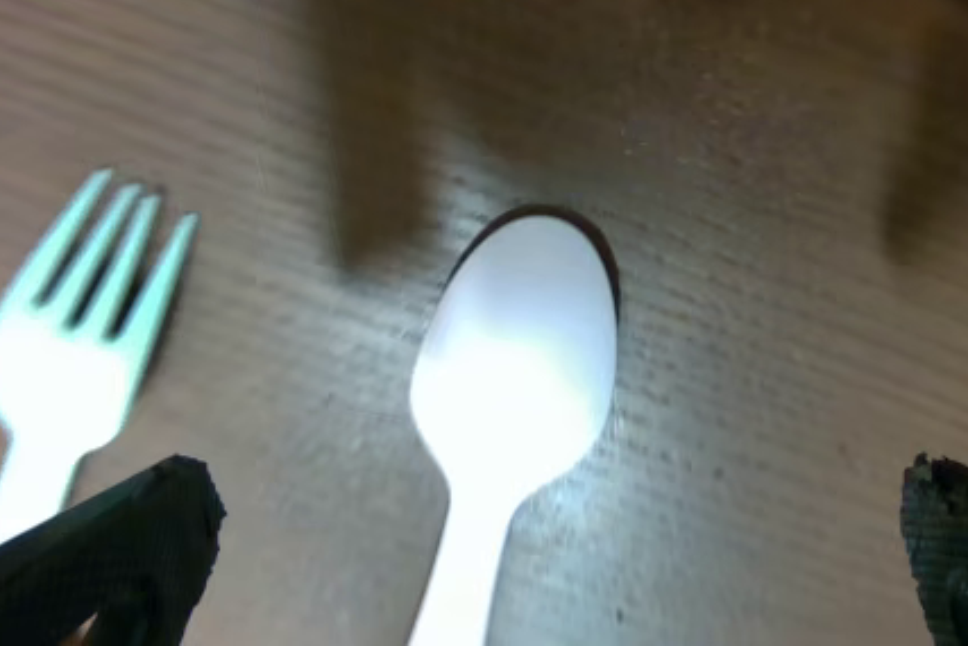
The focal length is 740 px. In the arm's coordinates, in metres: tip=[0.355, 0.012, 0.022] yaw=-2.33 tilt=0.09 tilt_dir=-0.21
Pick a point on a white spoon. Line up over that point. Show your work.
White spoon: pixel (518, 350)
Going straight down, the gripper lands at: (554, 391)
Offset right in the picture ≈ -0.006 m
Offset up in the picture ≈ 0.008 m
Picture right, in the arm's axes = (cos(yaw), sin(yaw)) = (cos(-2.33), sin(-2.33)) = (-0.688, -0.725)
Picture up, in the arm's axes = (-sin(yaw), cos(yaw)) = (0.725, -0.688)
Move = offset right × picture right + offset up × picture up = -0.006 × (-0.688, -0.725) + 0.008 × (0.725, -0.688) = (0.010, -0.001) m
Target = tip + move = (0.355, 0.012) + (0.010, -0.001) = (0.365, 0.011) m
Distance to move = √(0.010² + (-0.001)²) = 0.010 m
Lined up to begin with (within 0.02 m)? 0.010 < 0.02, so yes
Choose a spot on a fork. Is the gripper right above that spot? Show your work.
Fork: pixel (71, 336)
Going straight down, the gripper lands at: (554, 391)
Offset right in the picture ≈ -0.079 m
Offset up in the picture ≈ 0.008 m
Picture right, in the arm's axes = (cos(yaw), sin(yaw)) = (cos(-2.33), sin(-2.33)) = (-0.688, -0.725)
Picture up, in the arm's axes = (-sin(yaw), cos(yaw)) = (0.725, -0.688)
Move = offset right × picture right + offset up × picture up = -0.079 × (-0.688, -0.725) + 0.008 × (0.725, -0.688) = (0.060, 0.052) m
Target = tip + move = (0.355, 0.012) + (0.060, 0.052) = (0.415, 0.064) m
Distance to move = √(0.060² + 0.052²) = 0.079 m
Lined up (within 0.02 m)? 0.079 ≥ 0.02, so no
